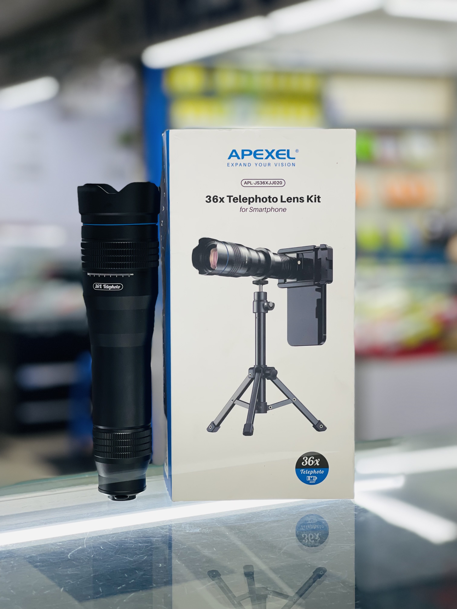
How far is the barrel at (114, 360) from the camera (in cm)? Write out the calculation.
Endpoints: (122, 188), (122, 500)
True span ≈ 17.2 cm
Span in pixels = 500 - 188 = 312 px
Focal length ≈ 1130 px
Distance from the camera = focal length * true span / span in pixels = 1130 * 17.2 / 312 = 62.3 cm
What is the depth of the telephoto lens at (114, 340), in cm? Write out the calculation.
Endpoints: (122, 188), (122, 500)
True span ≈ 17.2 cm
Span in pixels = 500 - 188 = 312 px
Distance from the camera = focal length * true span / span in pixels = 1130 * 17.2 / 312 = 62.3 cm
